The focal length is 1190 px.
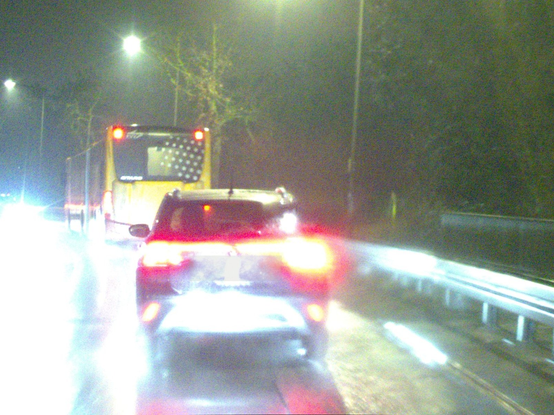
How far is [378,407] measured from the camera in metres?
8.81

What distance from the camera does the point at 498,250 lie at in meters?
21.6

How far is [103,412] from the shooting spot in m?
8.00

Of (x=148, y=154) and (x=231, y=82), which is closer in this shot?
(x=148, y=154)

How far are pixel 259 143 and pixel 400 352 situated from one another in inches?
103

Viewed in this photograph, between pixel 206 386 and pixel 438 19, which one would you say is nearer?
pixel 206 386

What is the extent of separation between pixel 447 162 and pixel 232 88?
10186 mm

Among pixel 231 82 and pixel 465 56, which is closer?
pixel 465 56

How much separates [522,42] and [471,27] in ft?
17.7

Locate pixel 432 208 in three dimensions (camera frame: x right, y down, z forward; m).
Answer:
(4.10, 0.03, 31.31)

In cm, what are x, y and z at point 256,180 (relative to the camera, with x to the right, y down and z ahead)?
(-17, -22, 969)

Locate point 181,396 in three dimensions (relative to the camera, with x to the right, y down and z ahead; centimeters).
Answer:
(-74, 145, 914)

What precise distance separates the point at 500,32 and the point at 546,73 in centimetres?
230

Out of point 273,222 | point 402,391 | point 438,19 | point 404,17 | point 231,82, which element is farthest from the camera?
point 231,82

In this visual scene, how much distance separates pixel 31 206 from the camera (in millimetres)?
34802

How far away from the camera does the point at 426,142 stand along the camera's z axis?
2732 cm

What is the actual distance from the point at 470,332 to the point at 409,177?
19534 mm

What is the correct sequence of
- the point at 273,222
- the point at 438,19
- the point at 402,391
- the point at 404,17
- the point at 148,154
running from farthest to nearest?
the point at 148,154, the point at 404,17, the point at 438,19, the point at 273,222, the point at 402,391

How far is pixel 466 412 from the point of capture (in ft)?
26.5

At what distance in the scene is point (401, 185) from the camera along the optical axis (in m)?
31.4

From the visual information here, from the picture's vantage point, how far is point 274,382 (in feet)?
30.9

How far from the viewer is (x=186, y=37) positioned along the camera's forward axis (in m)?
40.5

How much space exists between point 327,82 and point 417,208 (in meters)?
21.8
